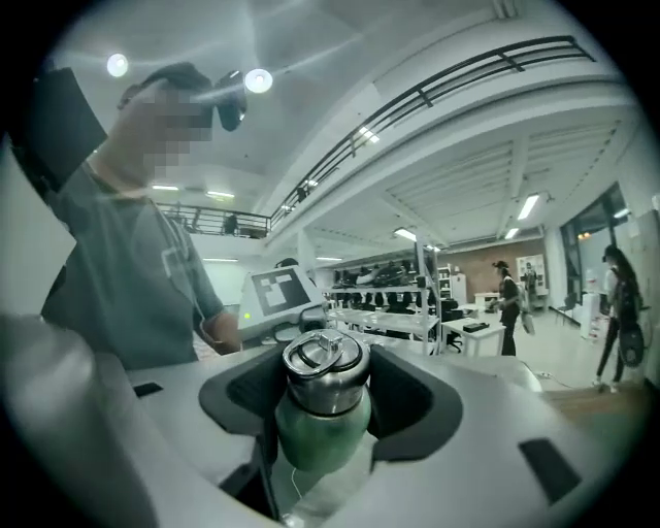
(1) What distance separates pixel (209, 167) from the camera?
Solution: I'd estimate 358.5cm.
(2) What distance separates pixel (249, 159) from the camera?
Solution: I'd estimate 366.9cm.
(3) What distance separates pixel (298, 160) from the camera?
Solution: I'd estimate 395.0cm.
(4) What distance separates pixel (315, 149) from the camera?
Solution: I'd estimate 357.5cm.
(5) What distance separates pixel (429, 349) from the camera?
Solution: I'd estimate 157.9cm.
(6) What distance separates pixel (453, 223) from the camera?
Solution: I'd estimate 343.0cm.
